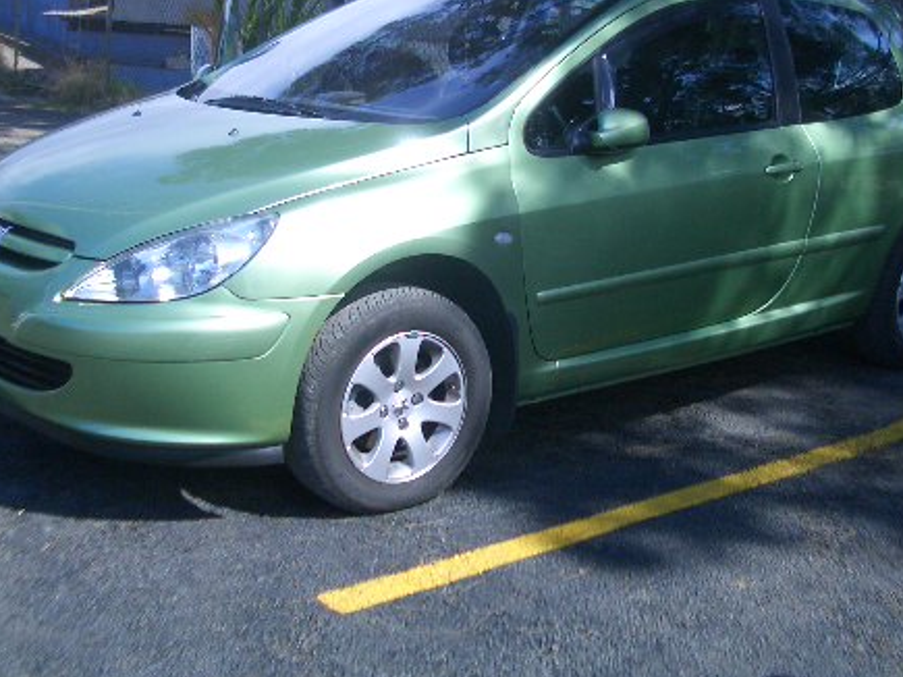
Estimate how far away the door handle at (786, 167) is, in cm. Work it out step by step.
Opposite edges: (766, 166), (802, 168)
Actual size ≈ 12.2 cm
Size in the image = sqrt((802 - 766)^2 + (168 - 166)^2) = 36 px
Focal length ≈ 1340 px
Distance from the camera = focal length * actual size / size in the image = 1340 * 12.2 / 36 = 454.1 cm
